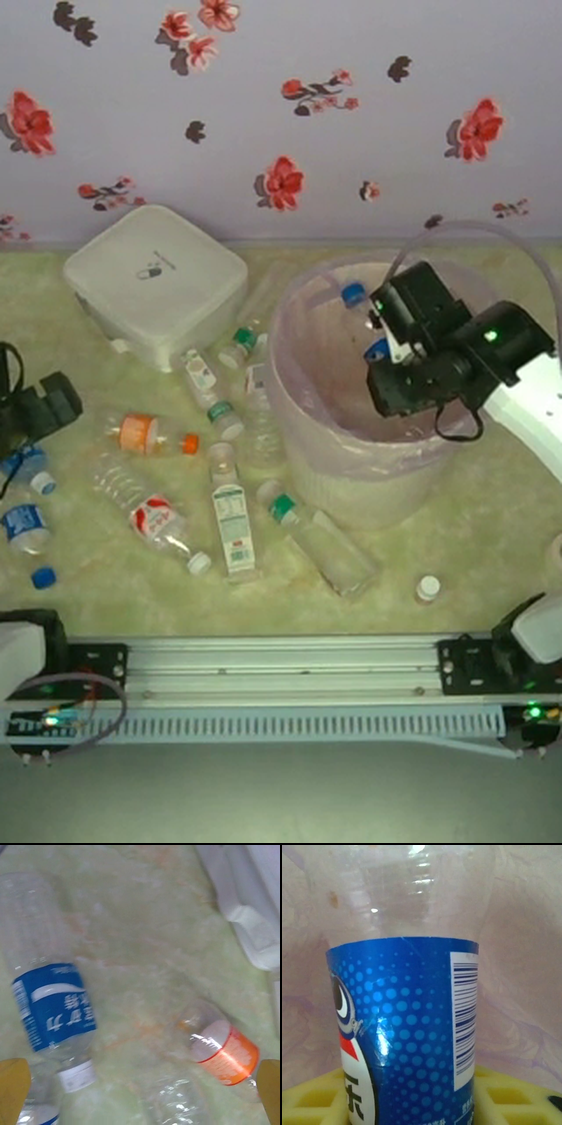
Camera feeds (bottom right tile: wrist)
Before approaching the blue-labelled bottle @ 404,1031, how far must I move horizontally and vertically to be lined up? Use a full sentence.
Before approaching the blue-labelled bottle @ 404,1031, the arm must first move 3 millimeters to the left and 38 millimeters up.
